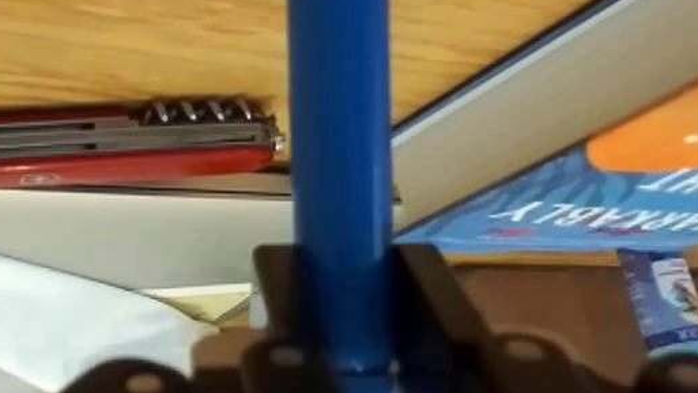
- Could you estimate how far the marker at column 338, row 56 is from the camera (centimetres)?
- Approx. 15.9 cm.
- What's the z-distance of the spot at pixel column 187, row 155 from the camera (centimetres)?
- Approx. 25.7 cm.
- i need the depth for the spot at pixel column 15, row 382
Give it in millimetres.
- Approx. 342 mm.
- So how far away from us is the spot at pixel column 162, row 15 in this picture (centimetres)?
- Approx. 21.7 cm.
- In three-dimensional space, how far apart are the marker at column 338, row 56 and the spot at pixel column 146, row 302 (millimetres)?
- Approx. 222 mm.
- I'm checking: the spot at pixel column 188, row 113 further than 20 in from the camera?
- No.
